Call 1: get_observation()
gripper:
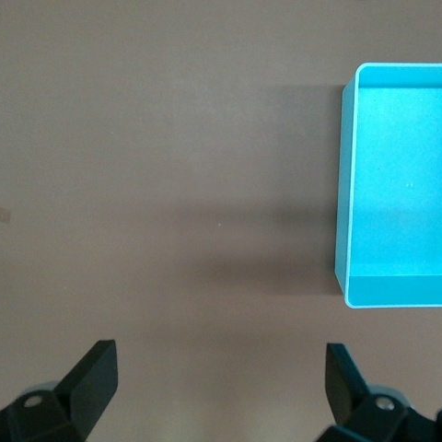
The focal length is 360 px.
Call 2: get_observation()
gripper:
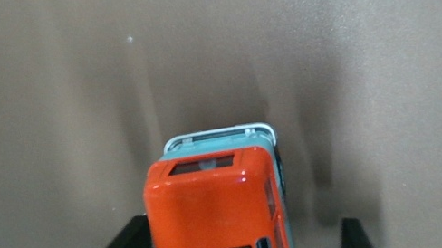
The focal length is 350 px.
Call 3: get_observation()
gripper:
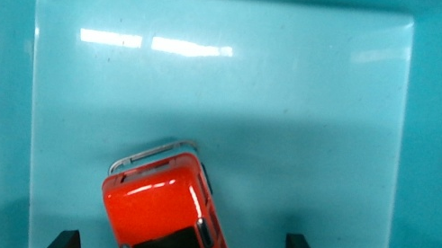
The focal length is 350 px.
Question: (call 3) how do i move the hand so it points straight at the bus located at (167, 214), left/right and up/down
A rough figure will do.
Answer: 1cm to the left and 2cm up

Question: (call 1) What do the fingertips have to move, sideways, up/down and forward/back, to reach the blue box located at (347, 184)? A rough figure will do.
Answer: 15cm to the right, 7cm up and 34cm forward

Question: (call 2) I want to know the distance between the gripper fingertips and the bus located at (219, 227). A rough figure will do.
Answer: 5cm

